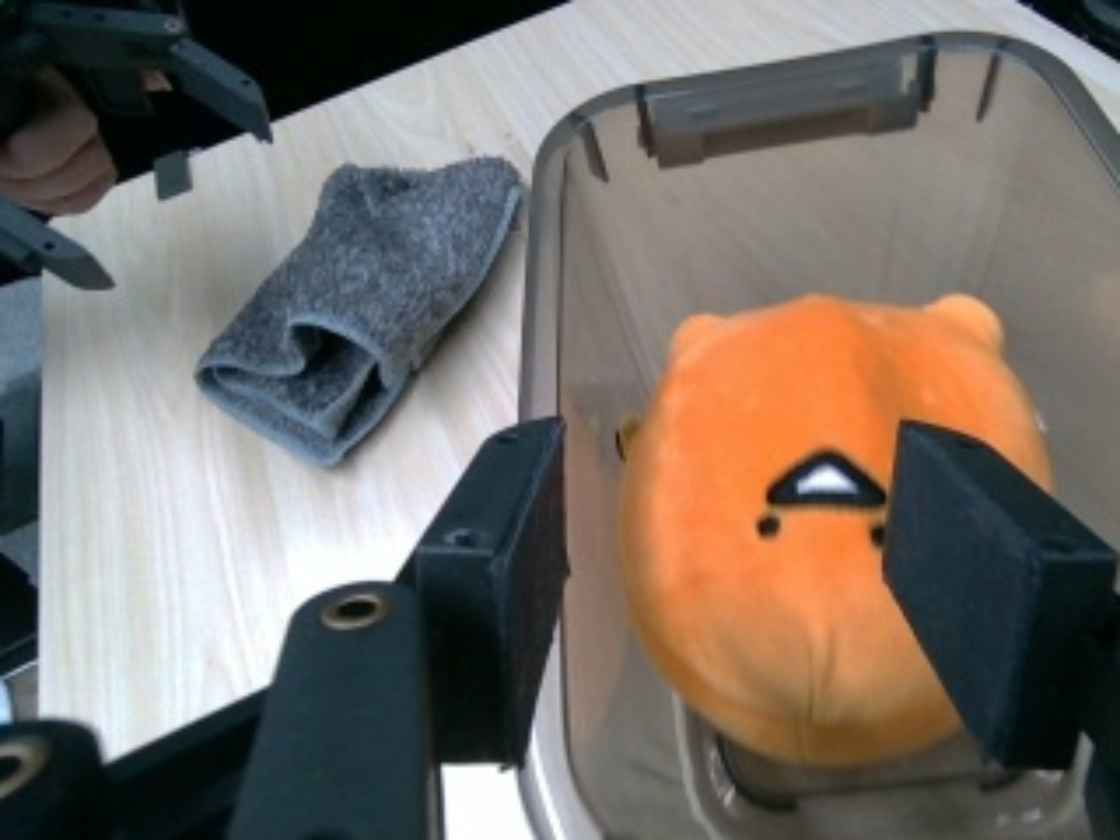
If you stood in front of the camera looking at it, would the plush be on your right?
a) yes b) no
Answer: b) no
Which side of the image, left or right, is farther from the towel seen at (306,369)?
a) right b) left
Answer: a) right
